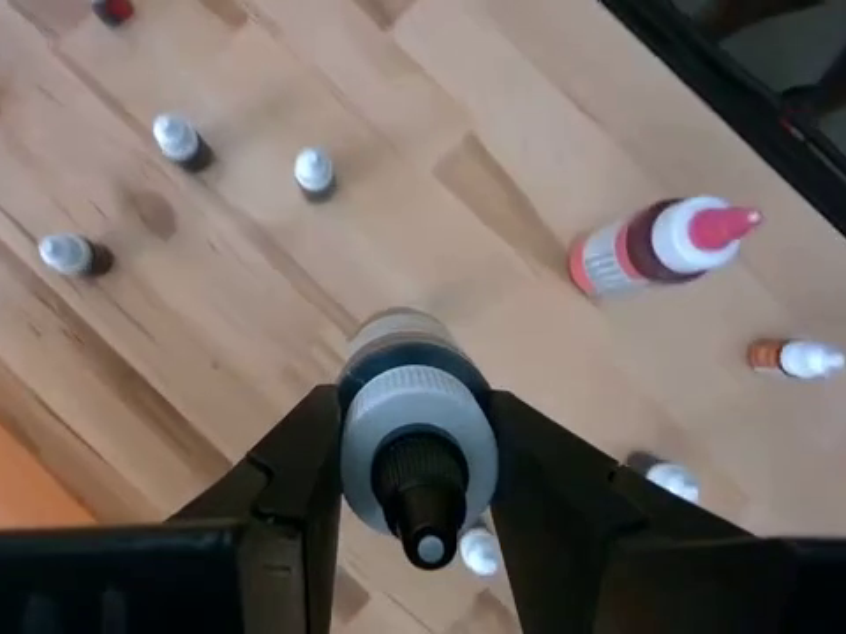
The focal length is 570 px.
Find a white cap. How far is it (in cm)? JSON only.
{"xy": [815, 360], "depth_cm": 27.2}
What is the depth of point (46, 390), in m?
0.297
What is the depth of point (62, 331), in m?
0.299
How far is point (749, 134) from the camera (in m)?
0.312
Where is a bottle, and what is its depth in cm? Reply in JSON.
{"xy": [677, 240], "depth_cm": 21.0}
